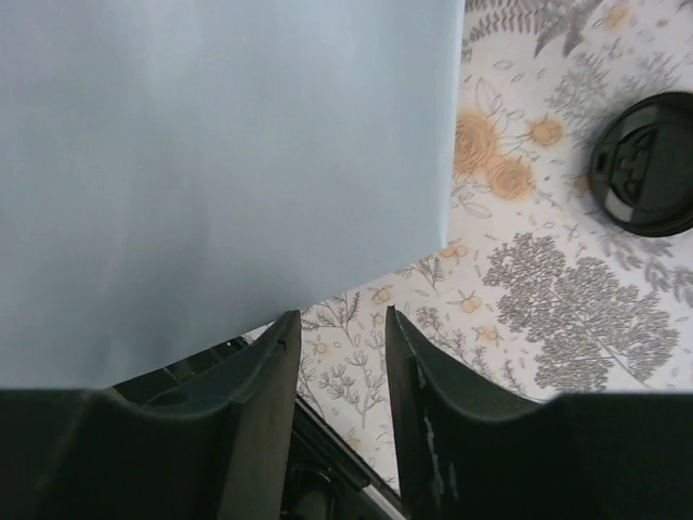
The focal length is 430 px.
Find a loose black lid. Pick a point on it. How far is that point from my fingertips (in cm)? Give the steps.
Where the fingertips would meet: pixel (342, 319), depth ≈ 14.9 cm
Loose black lid: pixel (646, 163), depth ≈ 28.5 cm
Forward = object depth - fingertip depth = 28.5 - 14.9 = 13.6 cm
Right of the fingertips ≈ 20.4 cm
Down from the fingertips ≈ -8.8 cm
Total distance = √(forward² + right² + down²) = √(13.6² + 20.4² + (-8.8)²) = 26.0 cm
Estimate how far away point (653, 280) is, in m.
0.307
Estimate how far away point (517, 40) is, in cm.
28.6
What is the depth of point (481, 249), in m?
0.319
